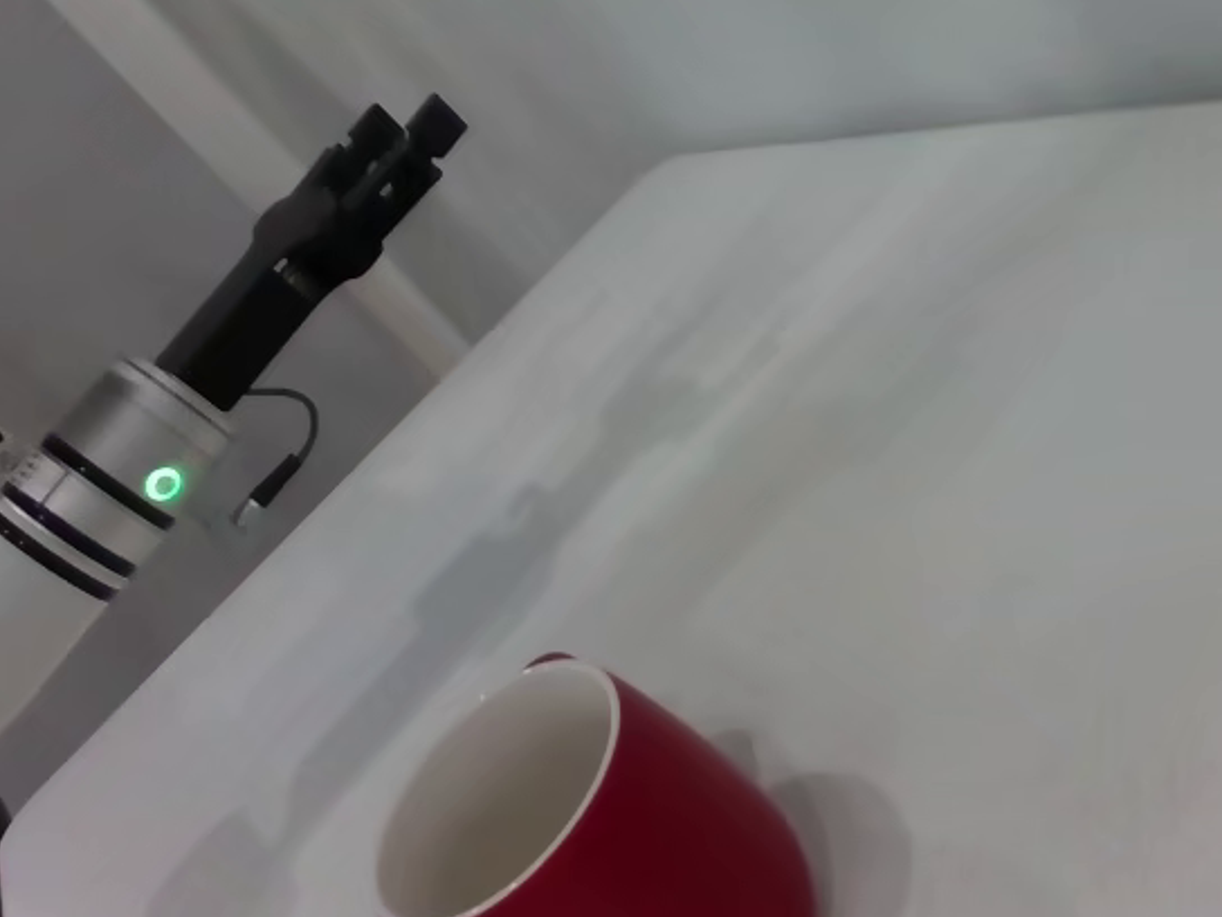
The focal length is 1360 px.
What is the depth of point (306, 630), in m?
0.693
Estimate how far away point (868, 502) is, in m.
0.455
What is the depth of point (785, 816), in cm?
37.4
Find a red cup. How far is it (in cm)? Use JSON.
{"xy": [569, 837], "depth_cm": 29.2}
